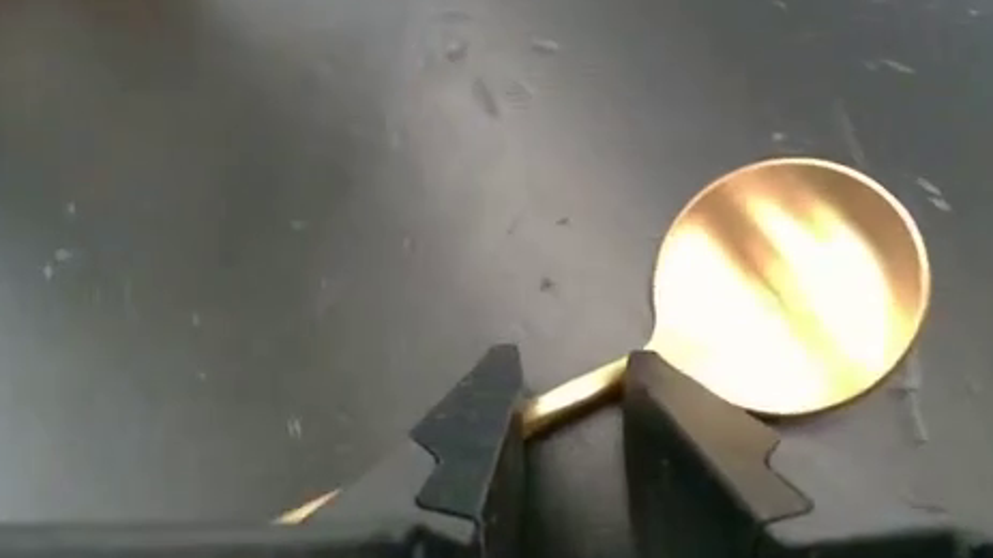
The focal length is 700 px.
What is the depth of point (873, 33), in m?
0.122
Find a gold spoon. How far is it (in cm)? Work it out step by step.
Position in the image: (794, 265)
Edge pixels: (678, 217), (904, 353)
Size in pixels = √((904 - 678)² + (353 - 217)²) = 264 px
True size ≈ 3.9 cm
Distance from the camera = focal length · true size / size in pixels = 700 · 3.9 / 264 = 10.3 cm
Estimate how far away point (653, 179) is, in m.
0.118
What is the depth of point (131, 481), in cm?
11.3
